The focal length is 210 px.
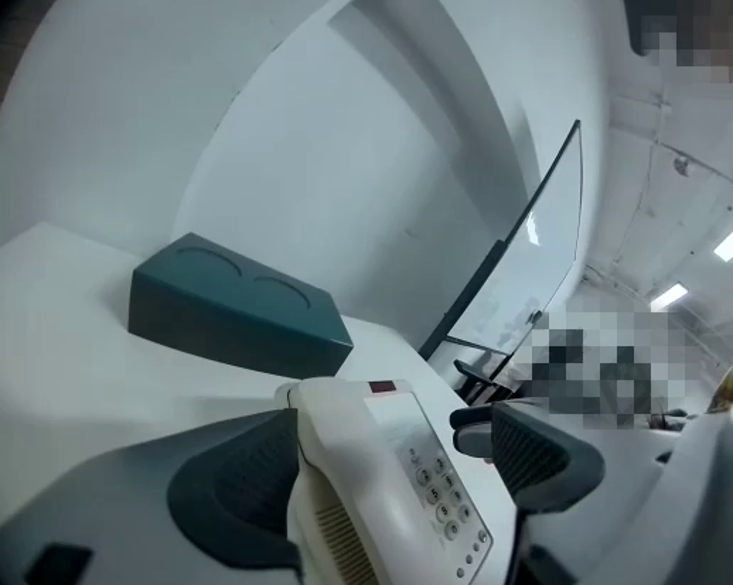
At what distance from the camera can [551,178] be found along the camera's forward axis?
46.4cm

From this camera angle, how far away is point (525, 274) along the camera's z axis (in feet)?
2.17

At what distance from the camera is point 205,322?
0.18 meters

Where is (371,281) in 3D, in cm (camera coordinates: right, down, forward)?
(1.7, -3.7, 74.4)

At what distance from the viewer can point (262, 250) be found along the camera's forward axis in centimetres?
52.5

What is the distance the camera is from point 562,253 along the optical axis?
819mm

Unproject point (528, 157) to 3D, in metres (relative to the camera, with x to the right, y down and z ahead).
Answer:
(0.550, -0.495, 0.560)

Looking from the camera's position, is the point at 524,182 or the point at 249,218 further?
the point at 524,182

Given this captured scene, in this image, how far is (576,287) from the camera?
9.098 feet

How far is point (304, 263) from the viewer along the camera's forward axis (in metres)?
0.60

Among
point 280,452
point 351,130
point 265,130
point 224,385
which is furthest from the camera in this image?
point 351,130

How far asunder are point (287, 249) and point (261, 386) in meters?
0.42

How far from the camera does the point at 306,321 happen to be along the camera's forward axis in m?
0.24

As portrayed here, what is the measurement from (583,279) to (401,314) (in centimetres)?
418.2

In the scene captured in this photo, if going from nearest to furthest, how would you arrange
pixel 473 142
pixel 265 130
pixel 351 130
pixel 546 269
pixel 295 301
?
pixel 295 301 < pixel 265 130 < pixel 351 130 < pixel 473 142 < pixel 546 269

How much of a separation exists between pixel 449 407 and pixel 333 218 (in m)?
0.54

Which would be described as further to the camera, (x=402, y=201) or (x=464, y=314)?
(x=402, y=201)

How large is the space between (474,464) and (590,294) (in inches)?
176.96

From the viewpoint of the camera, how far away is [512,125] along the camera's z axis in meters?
0.47

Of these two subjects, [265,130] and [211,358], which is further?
[265,130]

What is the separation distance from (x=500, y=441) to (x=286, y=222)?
57.3 cm

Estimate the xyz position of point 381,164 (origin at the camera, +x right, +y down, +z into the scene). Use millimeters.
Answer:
(33, -354, 547)

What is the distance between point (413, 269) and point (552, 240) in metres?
0.59
